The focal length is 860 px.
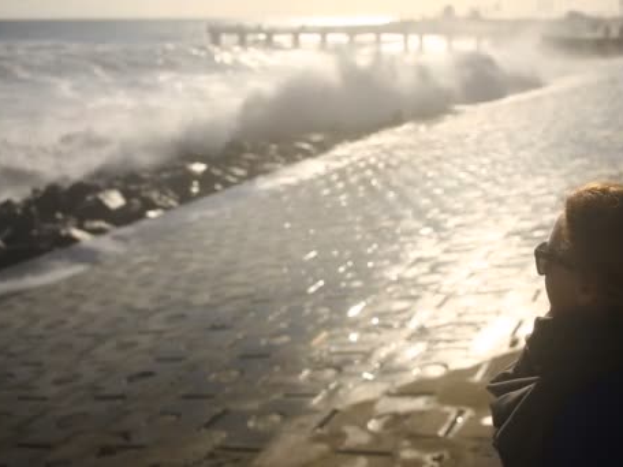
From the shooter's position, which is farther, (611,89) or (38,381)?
(611,89)

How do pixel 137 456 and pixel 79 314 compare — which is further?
pixel 79 314

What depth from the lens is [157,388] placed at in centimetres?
501

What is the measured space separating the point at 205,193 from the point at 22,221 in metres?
2.75

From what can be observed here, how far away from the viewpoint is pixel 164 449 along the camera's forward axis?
413 cm

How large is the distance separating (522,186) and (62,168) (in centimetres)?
1018

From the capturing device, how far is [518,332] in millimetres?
4880

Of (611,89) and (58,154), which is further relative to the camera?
(611,89)

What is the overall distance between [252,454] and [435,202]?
6161 mm

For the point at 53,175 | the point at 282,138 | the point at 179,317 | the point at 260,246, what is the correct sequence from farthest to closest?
the point at 282,138 → the point at 53,175 → the point at 260,246 → the point at 179,317

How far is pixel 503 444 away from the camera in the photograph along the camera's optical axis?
1542 mm

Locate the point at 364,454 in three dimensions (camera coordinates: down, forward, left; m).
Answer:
(0.95, 3.67, -0.23)

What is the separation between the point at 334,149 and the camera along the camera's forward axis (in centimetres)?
1762

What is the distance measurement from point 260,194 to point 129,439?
8.06 m

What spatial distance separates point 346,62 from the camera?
1243 inches

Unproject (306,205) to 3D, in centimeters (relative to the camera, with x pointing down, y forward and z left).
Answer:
(-35, 1061, 6)

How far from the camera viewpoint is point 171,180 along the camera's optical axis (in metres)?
14.3

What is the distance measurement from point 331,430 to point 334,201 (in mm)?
6763

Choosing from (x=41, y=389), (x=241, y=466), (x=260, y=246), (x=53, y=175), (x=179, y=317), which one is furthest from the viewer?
(x=53, y=175)

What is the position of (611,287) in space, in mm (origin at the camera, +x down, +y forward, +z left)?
(94, 1482, -523)

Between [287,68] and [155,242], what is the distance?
2593 centimetres

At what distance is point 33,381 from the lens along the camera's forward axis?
5397 mm

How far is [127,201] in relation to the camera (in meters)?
12.2
